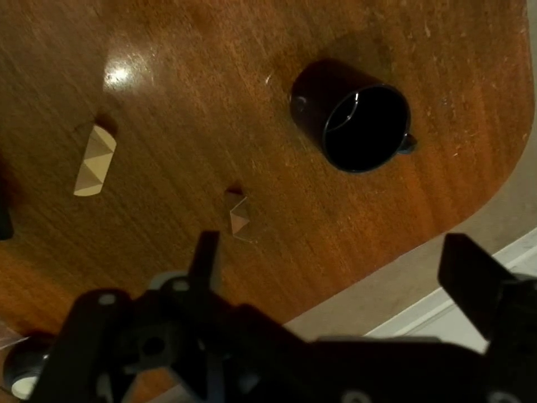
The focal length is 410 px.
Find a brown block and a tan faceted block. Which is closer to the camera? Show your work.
Brown block: pixel (240, 218), depth ≈ 45.9 cm
Tan faceted block: pixel (95, 161), depth ≈ 38.2 cm
Compare the depths: 38.2 < 45.9
Closer: tan faceted block
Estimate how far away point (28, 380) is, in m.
0.47
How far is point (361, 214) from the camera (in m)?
0.52
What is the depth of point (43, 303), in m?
0.47
